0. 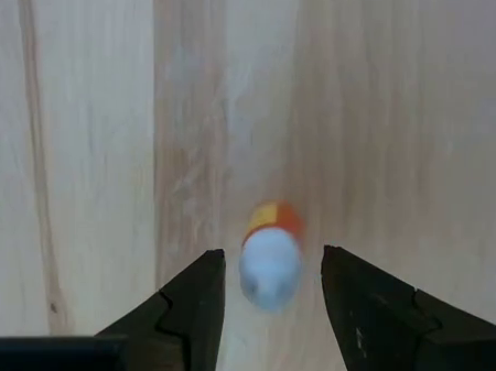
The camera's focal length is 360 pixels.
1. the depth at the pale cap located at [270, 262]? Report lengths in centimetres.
About 9.5 cm.
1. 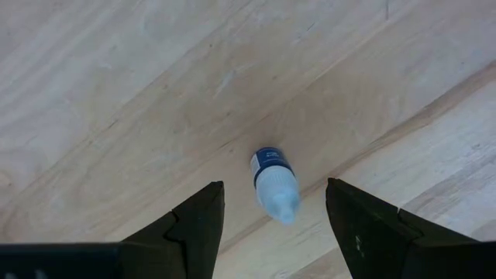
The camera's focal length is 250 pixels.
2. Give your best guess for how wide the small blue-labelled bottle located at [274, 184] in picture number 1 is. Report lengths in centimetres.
About 1.9 cm.
